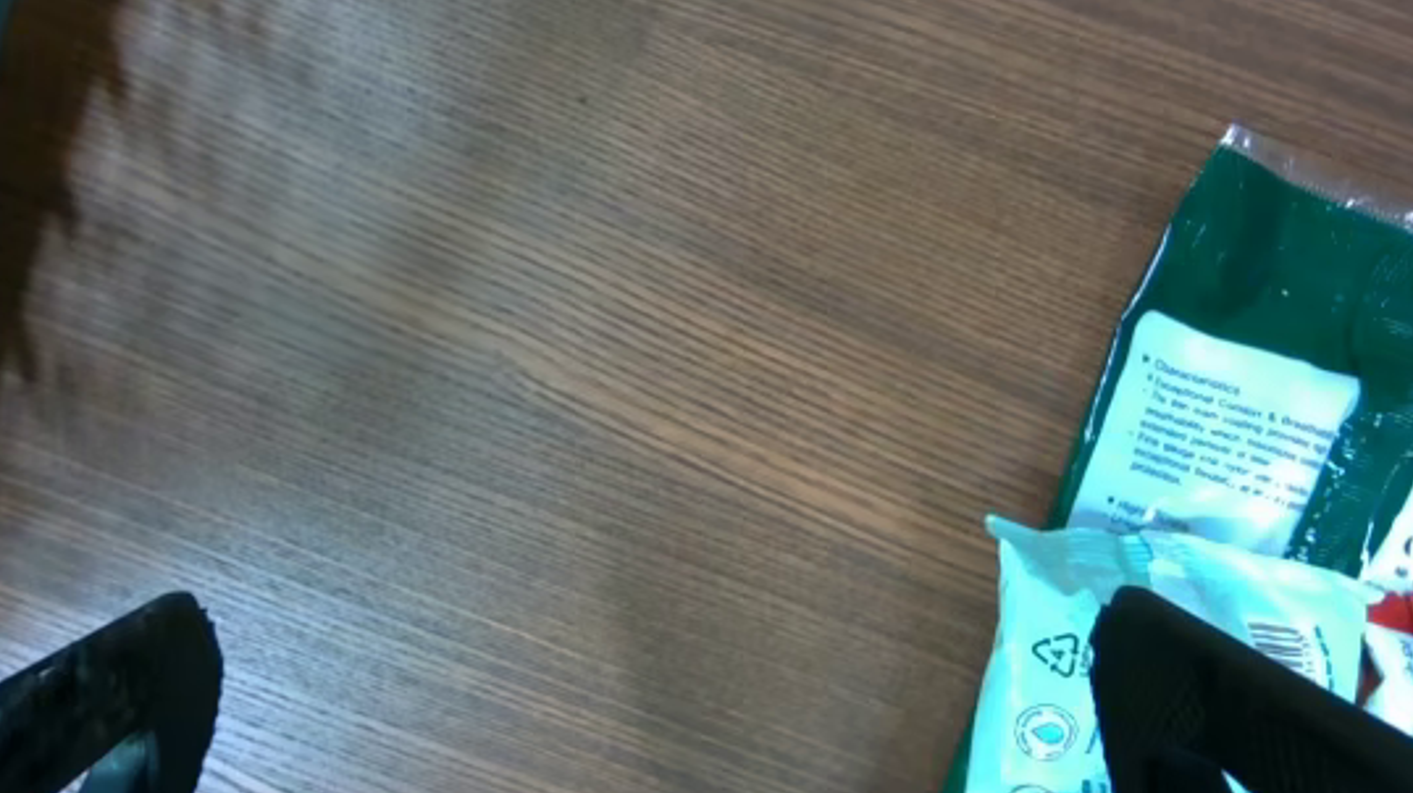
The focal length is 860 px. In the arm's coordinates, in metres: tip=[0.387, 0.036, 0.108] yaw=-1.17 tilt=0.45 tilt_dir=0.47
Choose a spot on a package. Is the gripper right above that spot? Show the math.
Package: at (1285, 605)
Spot straight below the gripper: (675, 473)
Gap right in the picture: about 0.135 m
Gap up in the picture: about -0.023 m
Picture right, in the arm's axes = (cos(yaw), sin(yaw)) = (cos(-1.17), sin(-1.17)) = (0.390, -0.921)
Picture up, in the arm's axes = (-sin(yaw), cos(yaw)) = (0.921, 0.390)
Move = gap right * picture right + gap up * picture up = 0.135 * (0.390, -0.921) + (-0.023) * (0.921, 0.390) = (0.031, -0.133) m
New position = tip + move = (0.387, 0.036) + (0.031, -0.133) = (0.418, -0.097) m
Distance to move = sqrt(0.031^2 + (-0.133)^2) = 0.137 m
Lined up (within 0.02 m)? 0.137 >= 0.02, so no
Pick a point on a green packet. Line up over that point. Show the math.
Green packet: at (1293, 439)
Spot straight below the gripper: (675, 473)
Gap right in the picture: about 0.146 m
Gap up in the picture: about 0.011 m
Picture right, in the arm's axes = (cos(yaw), sin(yaw)) = (cos(-1.17), sin(-1.17)) = (0.390, -0.921)
Picture up, in the arm's axes = (-sin(yaw), cos(yaw)) = (0.921, 0.390)
Move = gap right * picture right + gap up * picture up = 0.146 * (0.390, -0.921) + 0.011 * (0.921, 0.390) = (0.067, -0.130) m
New position = tip + move = (0.387, 0.036) + (0.067, -0.130) = (0.454, -0.094) m
Distance to move = sqrt(0.067^2 + (-0.130)^2) = 0.146 m
Lined up before the move (within 0.02 m)? 0.146 >= 0.02, so no
